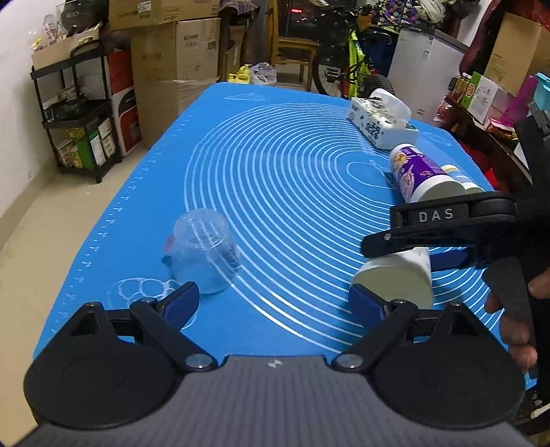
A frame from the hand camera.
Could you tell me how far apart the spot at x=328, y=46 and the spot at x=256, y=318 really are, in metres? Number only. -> 1.786
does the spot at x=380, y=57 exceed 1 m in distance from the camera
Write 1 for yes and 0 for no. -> 1
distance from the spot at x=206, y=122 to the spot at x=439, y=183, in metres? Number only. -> 0.368
